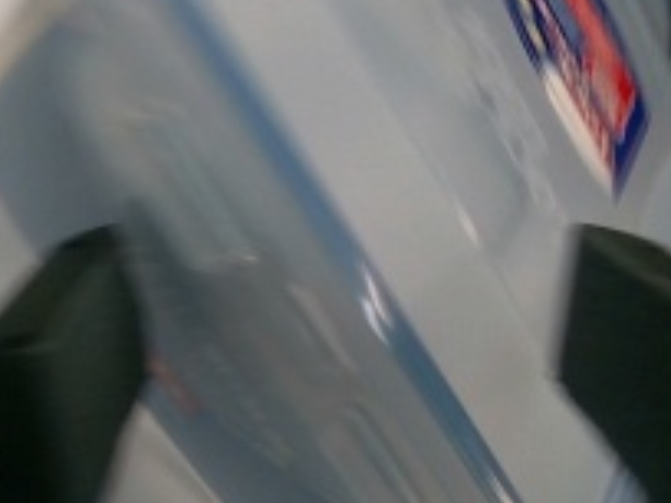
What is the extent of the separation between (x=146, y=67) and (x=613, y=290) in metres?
0.065

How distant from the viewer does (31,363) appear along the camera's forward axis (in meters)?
0.068

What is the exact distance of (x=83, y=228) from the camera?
10.2 centimetres

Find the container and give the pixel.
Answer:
[350, 228]

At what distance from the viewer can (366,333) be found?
0.288 ft

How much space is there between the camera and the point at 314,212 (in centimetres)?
8.5

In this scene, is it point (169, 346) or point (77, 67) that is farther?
point (169, 346)

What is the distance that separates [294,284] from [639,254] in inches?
1.76

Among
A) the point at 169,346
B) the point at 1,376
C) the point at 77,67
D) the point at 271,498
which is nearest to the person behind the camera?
the point at 1,376

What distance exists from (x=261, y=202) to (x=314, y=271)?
1.0cm

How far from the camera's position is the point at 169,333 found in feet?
0.349

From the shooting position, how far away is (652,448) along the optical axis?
0.086 m

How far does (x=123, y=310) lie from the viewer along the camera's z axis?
3.60 inches

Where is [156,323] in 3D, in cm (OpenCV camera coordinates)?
(-2.7, 1.1, 10.6)

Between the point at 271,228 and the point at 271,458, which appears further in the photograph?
the point at 271,458

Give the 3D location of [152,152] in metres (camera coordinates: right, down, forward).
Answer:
(-0.023, -0.012, 0.090)

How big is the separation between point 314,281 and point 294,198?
11 mm

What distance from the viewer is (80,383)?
75 mm
